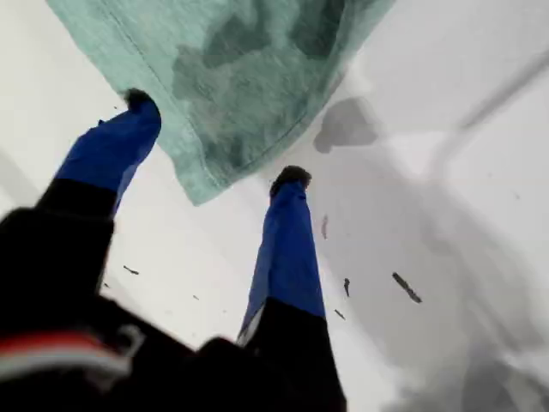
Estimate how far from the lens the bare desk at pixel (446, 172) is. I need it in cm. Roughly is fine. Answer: The bare desk at pixel (446, 172) appears at a camera distance of 14 cm.
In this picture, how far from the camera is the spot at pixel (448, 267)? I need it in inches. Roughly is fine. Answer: The range from the camera to the spot at pixel (448, 267) is 6 in.
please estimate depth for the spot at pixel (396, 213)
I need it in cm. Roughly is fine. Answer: The depth of the spot at pixel (396, 213) is 15 cm.
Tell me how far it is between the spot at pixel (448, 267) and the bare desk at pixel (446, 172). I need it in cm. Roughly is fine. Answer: A string stretched from the spot at pixel (448, 267) to the bare desk at pixel (446, 172) would measure 4 cm.
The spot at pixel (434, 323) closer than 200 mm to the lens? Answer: yes
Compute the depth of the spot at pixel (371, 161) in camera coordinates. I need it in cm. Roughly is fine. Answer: Looking through the camera, the spot at pixel (371, 161) is about 15 cm away.
